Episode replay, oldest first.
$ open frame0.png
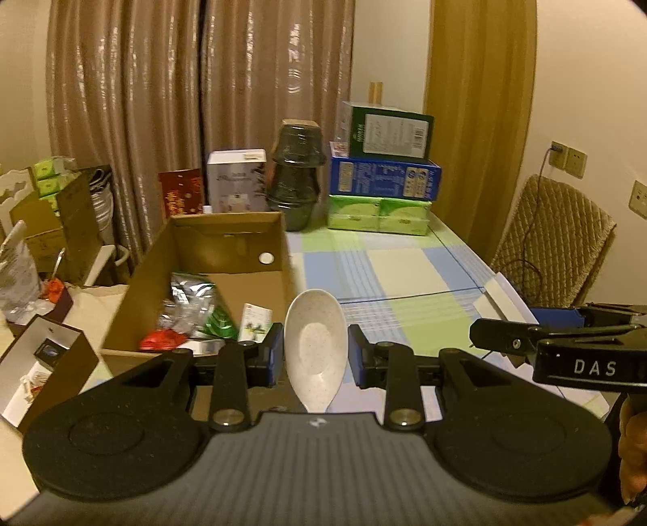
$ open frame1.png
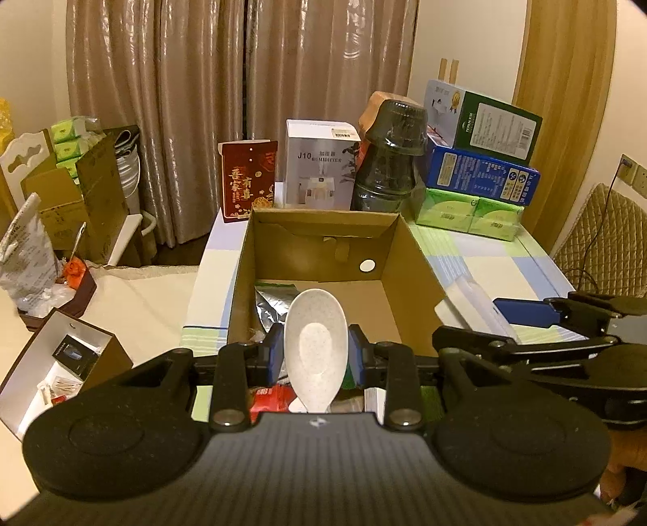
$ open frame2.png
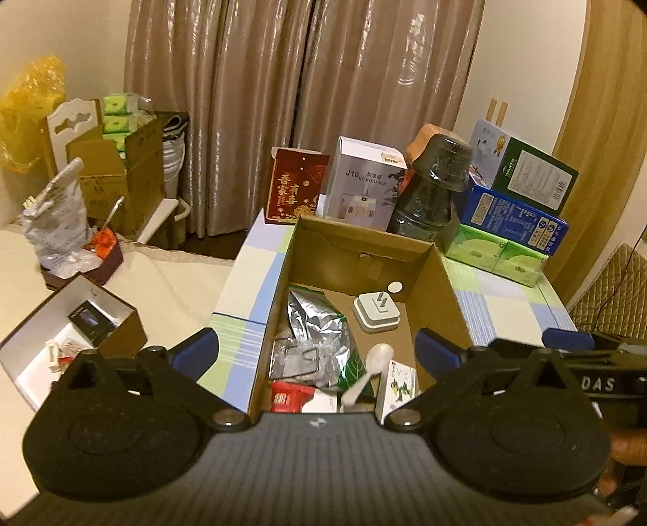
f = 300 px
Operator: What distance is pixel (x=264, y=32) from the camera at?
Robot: 115.0 cm
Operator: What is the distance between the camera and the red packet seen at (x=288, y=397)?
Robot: 28.8 cm
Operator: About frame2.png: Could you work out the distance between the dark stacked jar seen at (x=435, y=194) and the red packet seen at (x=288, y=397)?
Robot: 47.1 cm
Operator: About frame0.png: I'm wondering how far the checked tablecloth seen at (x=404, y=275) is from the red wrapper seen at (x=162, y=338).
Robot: 47.7 cm
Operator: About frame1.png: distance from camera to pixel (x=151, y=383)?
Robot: 7.6 cm
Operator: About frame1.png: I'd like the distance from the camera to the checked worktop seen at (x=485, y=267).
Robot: 55.2 cm
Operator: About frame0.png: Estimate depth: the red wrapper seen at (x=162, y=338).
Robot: 34.2 cm
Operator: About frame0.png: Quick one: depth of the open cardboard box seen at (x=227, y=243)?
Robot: 54.9 cm
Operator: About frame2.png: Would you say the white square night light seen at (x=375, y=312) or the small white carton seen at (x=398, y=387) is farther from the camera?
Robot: the white square night light
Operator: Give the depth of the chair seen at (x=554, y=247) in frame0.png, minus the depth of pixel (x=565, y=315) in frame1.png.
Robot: 64.1 cm
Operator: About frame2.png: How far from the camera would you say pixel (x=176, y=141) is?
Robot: 122.9 cm
